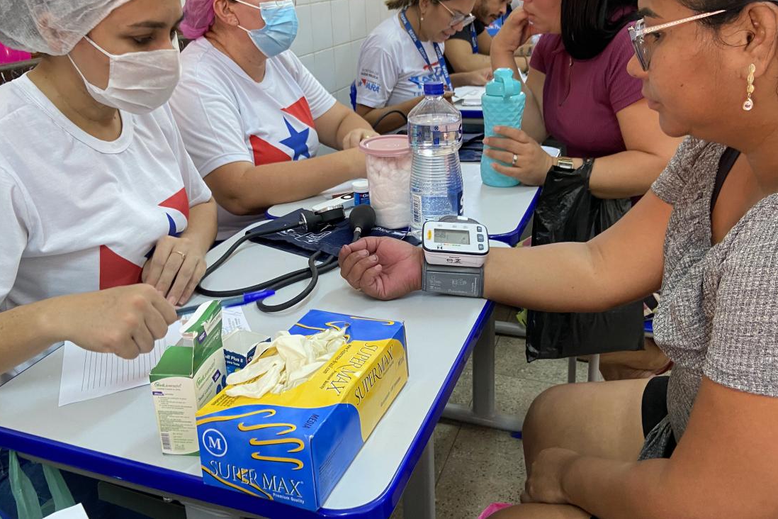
- dist pixel 45,269 to pixel 411,267 (m): 0.54
- the blood pressure cuff located at 322,236 depth estimate (m): 1.44
- camera range to the teal insulated bottle located at 501,115 (m): 1.65
- d_depth(the plastic water bottle located at 435,159, the green and white box located at 188,379) (m): 0.43
- the black plastic bag located at 577,225 vs pixel 563,295 nearer: pixel 563,295
- less depth (pixel 411,267 vs pixel 179,394): pixel 179,394
